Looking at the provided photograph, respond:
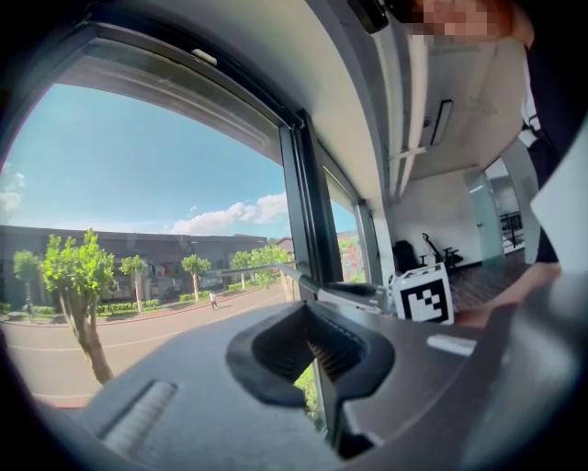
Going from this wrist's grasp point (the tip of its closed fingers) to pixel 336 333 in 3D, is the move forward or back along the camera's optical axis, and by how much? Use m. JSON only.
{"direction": "back", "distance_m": 0.041}

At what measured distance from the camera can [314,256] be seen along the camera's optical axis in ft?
1.347

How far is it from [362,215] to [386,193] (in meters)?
0.892

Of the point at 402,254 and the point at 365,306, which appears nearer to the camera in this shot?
the point at 365,306

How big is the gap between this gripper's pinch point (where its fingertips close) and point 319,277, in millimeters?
307

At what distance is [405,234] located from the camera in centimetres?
279.8

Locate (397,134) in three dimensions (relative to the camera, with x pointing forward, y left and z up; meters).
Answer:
(0.872, -0.820, 0.832)

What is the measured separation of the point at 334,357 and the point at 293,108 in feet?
2.572

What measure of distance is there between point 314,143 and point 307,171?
167 millimetres

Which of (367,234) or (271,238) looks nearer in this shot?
(271,238)

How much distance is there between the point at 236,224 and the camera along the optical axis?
0.339m

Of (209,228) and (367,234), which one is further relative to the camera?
(367,234)

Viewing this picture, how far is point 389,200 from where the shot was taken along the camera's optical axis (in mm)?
2670

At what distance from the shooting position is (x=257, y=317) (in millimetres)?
78

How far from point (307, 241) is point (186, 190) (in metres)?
0.346

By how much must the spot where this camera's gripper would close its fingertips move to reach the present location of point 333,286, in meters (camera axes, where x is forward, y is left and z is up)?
(0.136, -0.054, -0.046)

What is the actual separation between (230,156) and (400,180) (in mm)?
2468

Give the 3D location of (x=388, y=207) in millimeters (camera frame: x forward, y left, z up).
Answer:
(3009, -2147, 638)

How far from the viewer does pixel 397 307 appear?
0.428 feet

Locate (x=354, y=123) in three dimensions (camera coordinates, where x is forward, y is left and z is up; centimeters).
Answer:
(60.8, -29.5, 59.7)

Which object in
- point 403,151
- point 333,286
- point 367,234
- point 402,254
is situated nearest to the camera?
point 333,286

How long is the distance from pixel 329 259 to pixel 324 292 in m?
0.203

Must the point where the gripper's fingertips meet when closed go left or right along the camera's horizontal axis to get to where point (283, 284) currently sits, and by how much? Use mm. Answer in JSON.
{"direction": "left", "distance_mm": 58}

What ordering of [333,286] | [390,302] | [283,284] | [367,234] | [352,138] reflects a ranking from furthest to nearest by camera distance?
1. [367,234]
2. [352,138]
3. [283,284]
4. [333,286]
5. [390,302]

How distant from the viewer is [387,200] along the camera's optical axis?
8.723ft

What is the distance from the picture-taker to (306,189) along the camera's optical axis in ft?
1.431

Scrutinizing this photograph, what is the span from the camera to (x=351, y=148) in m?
0.818
